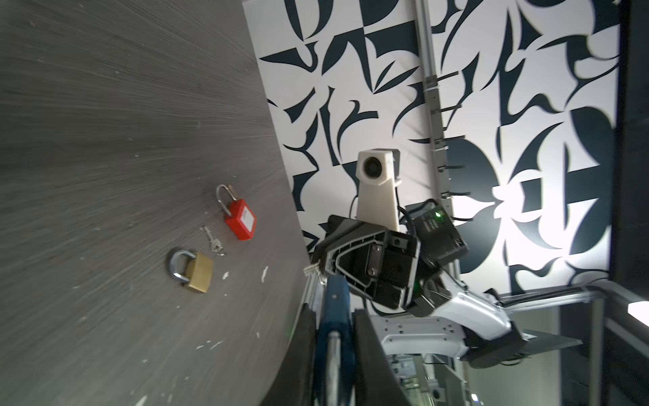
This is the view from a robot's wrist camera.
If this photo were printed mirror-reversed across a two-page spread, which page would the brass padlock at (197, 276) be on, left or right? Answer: Right
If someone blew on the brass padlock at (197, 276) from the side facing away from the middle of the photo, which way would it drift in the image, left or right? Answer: Right
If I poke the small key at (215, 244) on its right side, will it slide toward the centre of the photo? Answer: No
